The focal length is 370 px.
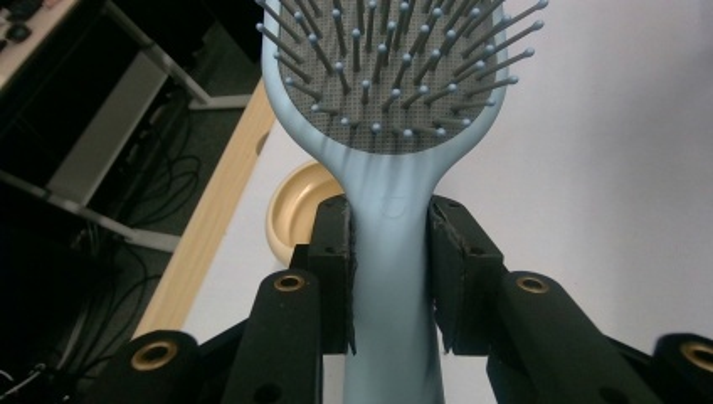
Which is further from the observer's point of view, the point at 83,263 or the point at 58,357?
the point at 58,357

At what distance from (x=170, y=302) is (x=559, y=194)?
1.477 ft

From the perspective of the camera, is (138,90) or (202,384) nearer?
(202,384)

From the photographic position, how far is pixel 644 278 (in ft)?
0.85

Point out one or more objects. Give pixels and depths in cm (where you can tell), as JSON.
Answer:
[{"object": "hairbrush", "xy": [396, 83]}, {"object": "cream cup", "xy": [290, 206], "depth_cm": 31.4}]

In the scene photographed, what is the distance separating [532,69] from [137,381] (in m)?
0.43

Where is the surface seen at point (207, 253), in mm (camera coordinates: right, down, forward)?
(-190, 67, 470)

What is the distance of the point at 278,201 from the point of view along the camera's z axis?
0.30 metres

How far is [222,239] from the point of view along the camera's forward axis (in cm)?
44.1

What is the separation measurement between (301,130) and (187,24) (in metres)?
2.41

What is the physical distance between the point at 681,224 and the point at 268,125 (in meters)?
0.48

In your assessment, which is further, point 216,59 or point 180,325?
point 216,59

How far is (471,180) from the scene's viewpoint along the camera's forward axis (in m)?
0.35

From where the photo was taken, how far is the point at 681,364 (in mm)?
54

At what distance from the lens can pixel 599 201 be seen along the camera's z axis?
0.970 ft

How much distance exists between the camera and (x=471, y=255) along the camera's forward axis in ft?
0.23

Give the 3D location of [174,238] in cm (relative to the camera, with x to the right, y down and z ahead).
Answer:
(-73.7, 15.1, 148.0)

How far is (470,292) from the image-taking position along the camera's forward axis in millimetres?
72
